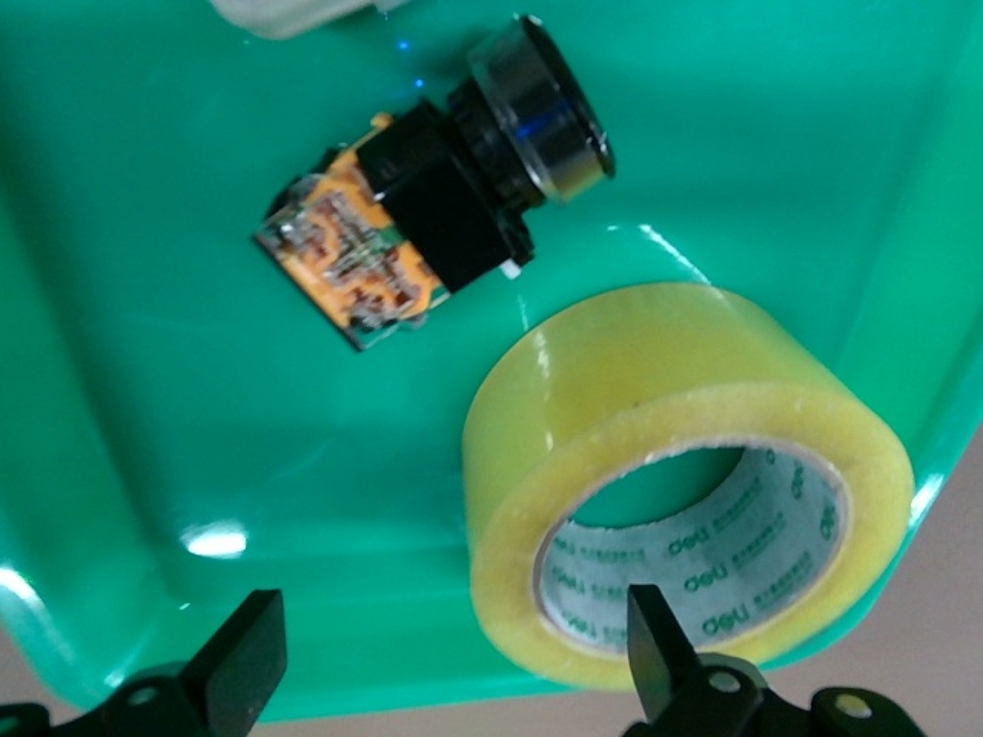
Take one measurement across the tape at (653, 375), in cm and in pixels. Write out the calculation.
Physical size ≈ 9.8 cm
Opposite edges: (469, 521), (893, 434)
Size in the image = √((893 − 469)² + (521 − 434)²) = 433 px
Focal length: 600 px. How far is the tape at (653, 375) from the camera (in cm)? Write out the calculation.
Distance from the camera = focal length × physical size / size in the image = 600 × 9.8 / 433 = 13.6 cm
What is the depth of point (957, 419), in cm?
15.9
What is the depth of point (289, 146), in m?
0.127
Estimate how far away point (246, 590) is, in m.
0.201
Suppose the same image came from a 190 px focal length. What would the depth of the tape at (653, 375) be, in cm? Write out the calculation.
Distance from the camera = focal length × physical size / size in the image = 190 × 9.8 / 433 = 4.3 cm
